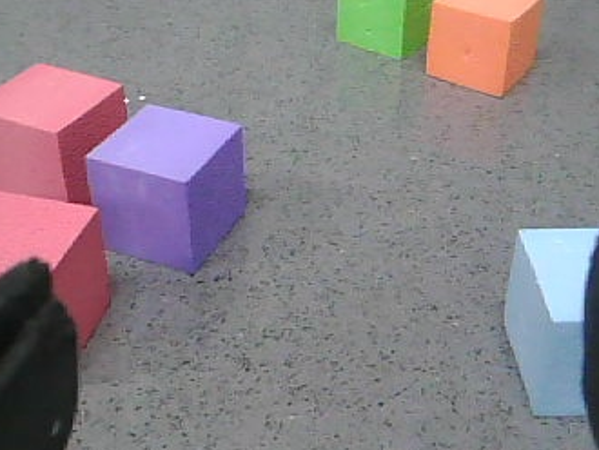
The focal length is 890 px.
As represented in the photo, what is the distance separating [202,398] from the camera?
41.4 cm

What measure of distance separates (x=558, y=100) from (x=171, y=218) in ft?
1.01

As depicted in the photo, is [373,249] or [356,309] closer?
[356,309]

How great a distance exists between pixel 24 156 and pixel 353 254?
0.19m

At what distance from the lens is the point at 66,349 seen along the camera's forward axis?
10.6 centimetres

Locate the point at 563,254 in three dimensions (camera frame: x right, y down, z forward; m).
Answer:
(0.118, 0.014, 0.398)

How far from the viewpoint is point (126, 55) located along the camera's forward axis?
2.233 ft

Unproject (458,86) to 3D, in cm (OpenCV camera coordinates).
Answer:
(11.6, -10.1, 63.8)

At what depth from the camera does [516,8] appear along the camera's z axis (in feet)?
1.99

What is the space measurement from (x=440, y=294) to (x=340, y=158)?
13.7cm

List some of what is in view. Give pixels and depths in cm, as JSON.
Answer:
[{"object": "purple cube", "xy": [169, 185], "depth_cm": 44.8}]

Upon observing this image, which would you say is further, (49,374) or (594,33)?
(594,33)

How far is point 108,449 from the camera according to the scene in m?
0.39

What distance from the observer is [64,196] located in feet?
1.64

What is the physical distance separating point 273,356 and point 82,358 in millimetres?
89

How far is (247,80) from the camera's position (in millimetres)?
648

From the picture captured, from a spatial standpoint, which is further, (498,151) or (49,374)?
(498,151)

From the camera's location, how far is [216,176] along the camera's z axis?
473mm
